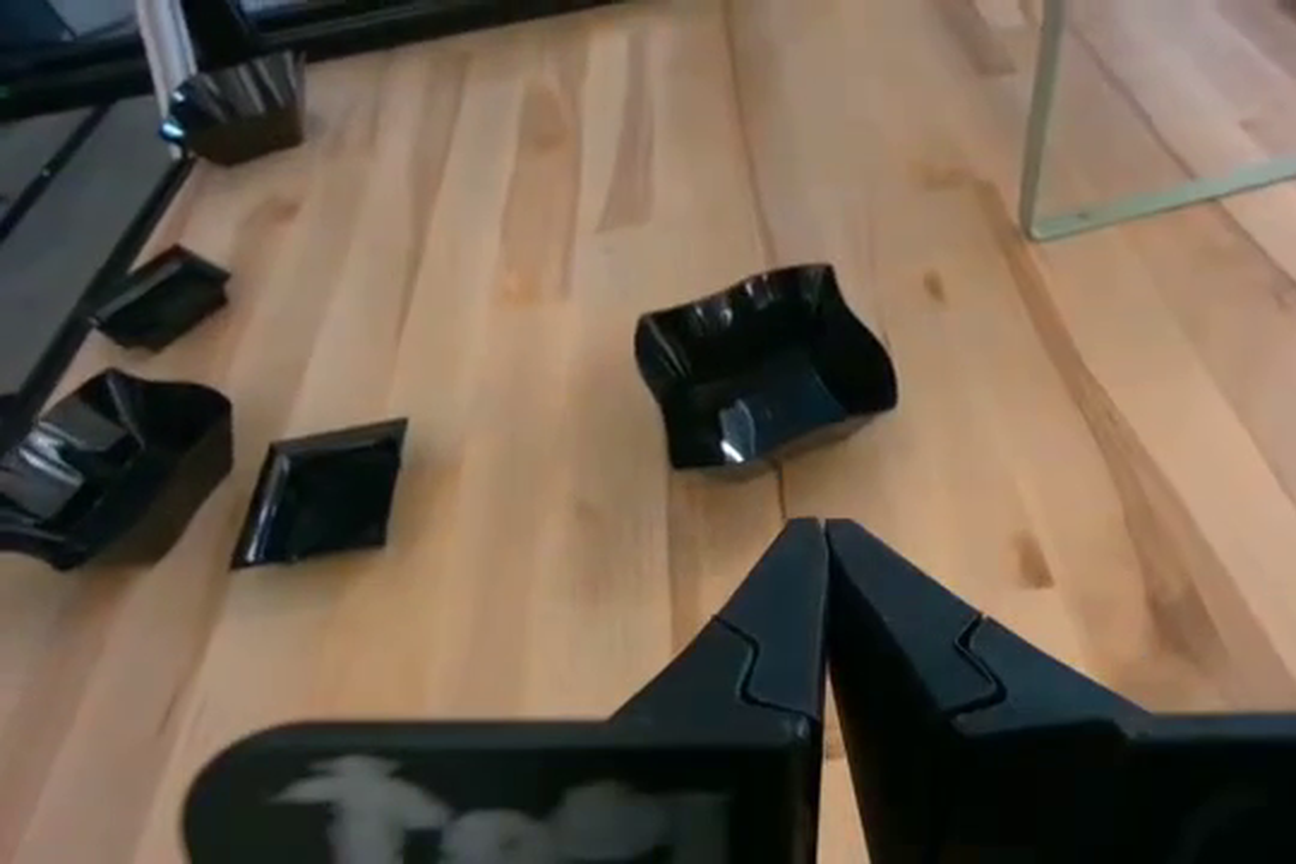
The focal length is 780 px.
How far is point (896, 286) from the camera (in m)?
0.360
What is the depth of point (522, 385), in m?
0.354
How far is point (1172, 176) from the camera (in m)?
0.381
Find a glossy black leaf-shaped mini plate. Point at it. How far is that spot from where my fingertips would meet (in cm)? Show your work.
Where the fingertips would meet: pixel (839, 560), depth ~ 10.9 cm
Glossy black leaf-shaped mini plate: pixel (764, 363), depth ~ 33.0 cm
Ahead = object depth - fingertip depth = 33.0 - 10.9 = 22.1 cm
Right of the fingertips ~ -1.0 cm
Down from the fingertips ~ -4.5 cm
Distance = sqrt(ahead**2 + right**2 + down**2) = sqrt(22.1**2 + (-1.0)**2 + (-4.5)**2) = 22.6 cm
